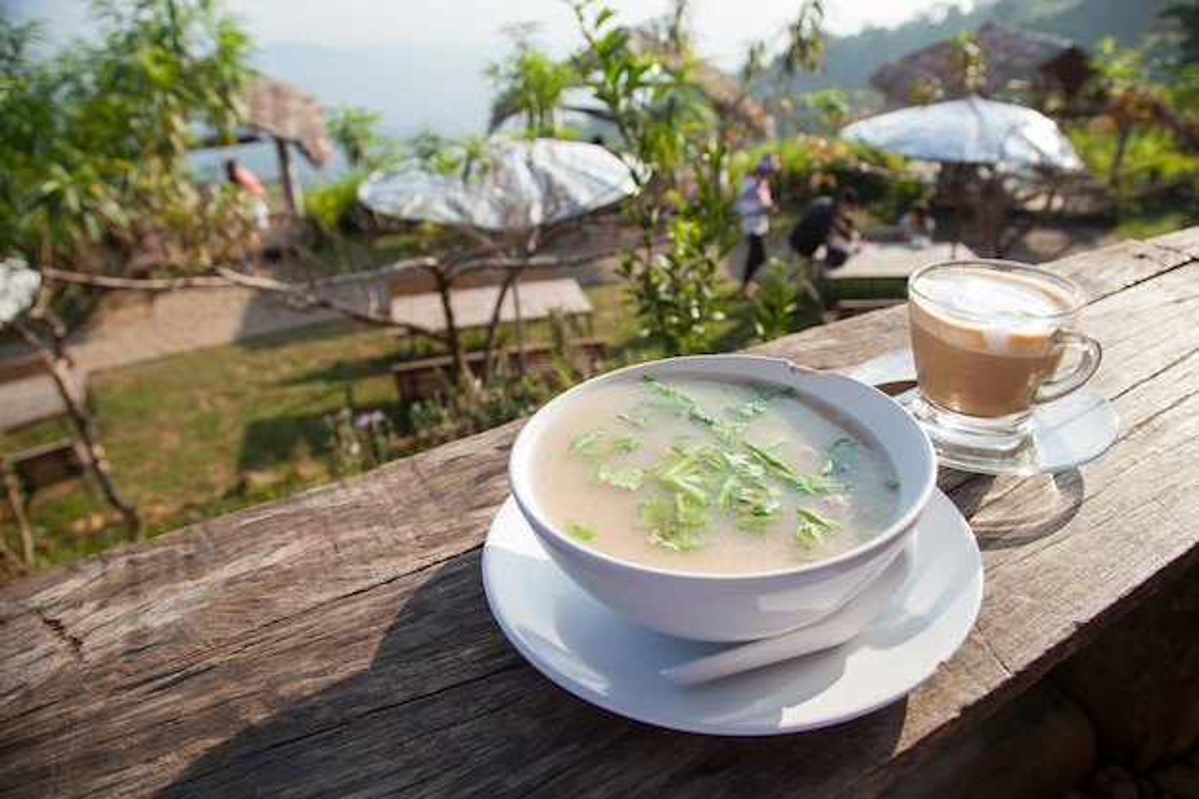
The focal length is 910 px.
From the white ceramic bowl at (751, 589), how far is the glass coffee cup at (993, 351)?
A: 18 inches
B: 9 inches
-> B
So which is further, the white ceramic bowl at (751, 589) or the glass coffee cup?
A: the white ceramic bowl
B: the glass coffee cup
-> B
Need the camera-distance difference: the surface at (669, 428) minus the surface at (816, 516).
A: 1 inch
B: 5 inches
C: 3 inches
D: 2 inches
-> D
